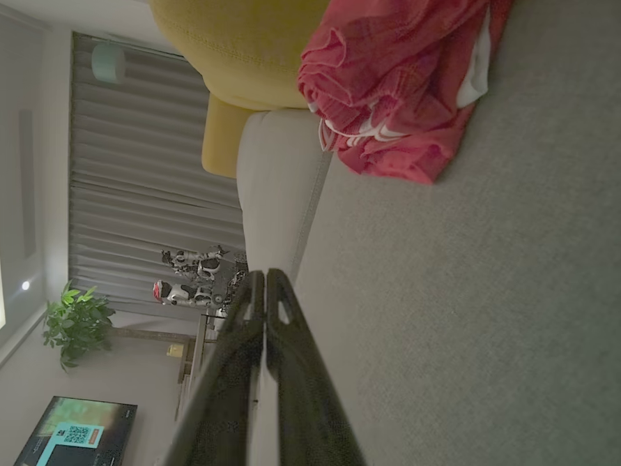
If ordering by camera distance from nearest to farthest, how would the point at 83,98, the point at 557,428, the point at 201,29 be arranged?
the point at 557,428
the point at 201,29
the point at 83,98

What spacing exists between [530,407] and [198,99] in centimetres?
385.3

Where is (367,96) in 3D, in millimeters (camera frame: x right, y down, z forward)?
(32, -78, 209)

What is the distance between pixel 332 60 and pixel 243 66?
40.4cm

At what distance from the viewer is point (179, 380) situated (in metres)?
3.031

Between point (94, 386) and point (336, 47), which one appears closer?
point (336, 47)

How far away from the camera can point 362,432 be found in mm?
242

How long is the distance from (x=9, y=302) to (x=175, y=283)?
67.24 inches

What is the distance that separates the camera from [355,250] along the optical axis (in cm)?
30.3

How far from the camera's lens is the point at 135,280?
3911 millimetres

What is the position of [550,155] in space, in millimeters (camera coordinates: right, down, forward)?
(100, -32, 159)

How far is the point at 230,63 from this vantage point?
1.764 feet

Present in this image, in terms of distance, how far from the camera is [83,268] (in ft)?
12.320

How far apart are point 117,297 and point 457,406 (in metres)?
4.524

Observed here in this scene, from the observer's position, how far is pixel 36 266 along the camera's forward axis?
11.571 ft

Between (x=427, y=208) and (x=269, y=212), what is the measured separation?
63.8cm

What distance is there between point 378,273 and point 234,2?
44.0 centimetres

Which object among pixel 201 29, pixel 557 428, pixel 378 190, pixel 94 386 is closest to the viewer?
pixel 557 428

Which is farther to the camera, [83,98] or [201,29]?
[83,98]

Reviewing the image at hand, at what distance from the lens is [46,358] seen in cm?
299.8

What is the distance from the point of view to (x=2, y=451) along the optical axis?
210.9 centimetres

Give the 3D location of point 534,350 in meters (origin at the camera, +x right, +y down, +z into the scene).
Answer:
(0.092, 0.049, 0.150)

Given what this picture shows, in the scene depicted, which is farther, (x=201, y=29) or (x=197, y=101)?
(x=197, y=101)
